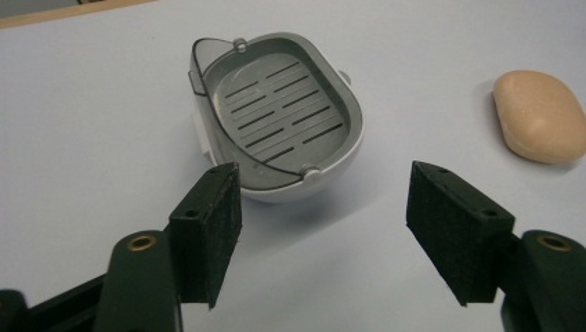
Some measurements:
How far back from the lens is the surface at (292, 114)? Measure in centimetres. 19.0 centimeters
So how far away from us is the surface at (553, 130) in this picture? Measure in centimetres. 20.3 centimeters
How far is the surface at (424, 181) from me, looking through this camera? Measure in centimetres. 9.2 centimeters
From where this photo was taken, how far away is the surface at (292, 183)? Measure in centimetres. 15.0 centimeters
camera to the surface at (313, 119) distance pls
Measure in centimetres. 18.4 centimeters
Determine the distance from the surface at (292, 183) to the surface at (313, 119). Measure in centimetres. 5.1 centimeters
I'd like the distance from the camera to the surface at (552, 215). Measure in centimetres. 19.1 centimeters
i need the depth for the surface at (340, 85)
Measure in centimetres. 17.8 centimeters
